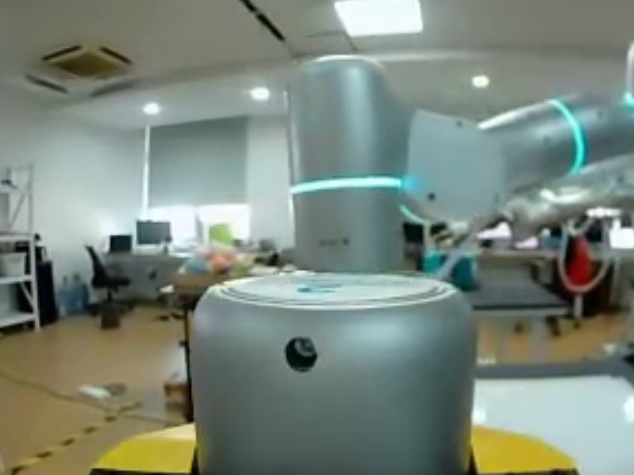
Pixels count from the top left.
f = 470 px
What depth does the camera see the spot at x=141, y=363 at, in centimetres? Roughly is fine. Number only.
338
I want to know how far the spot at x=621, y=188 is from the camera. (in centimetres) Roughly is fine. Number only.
174
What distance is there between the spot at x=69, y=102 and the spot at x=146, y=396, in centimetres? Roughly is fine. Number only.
369
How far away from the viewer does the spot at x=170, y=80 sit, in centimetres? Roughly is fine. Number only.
438
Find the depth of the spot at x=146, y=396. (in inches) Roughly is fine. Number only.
106
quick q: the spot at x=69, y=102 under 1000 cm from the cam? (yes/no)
Yes.
